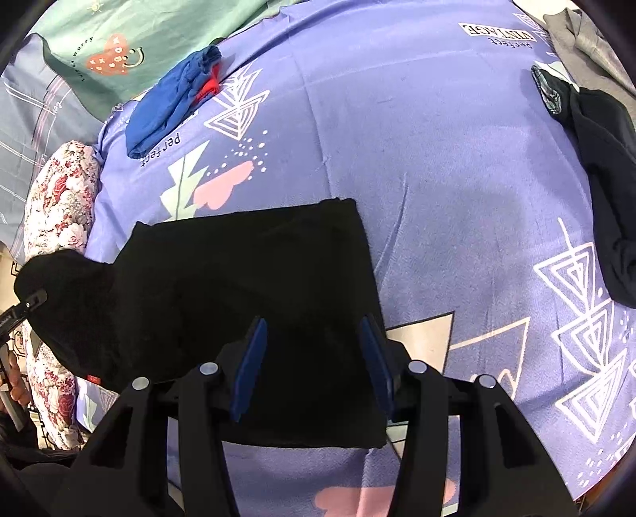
Of point [151, 198] and point [294, 163], the one nearer the lens is point [294, 163].
The depth at point [376, 215] is 18.3cm.
The depth at point [423, 308] is 15.2cm.
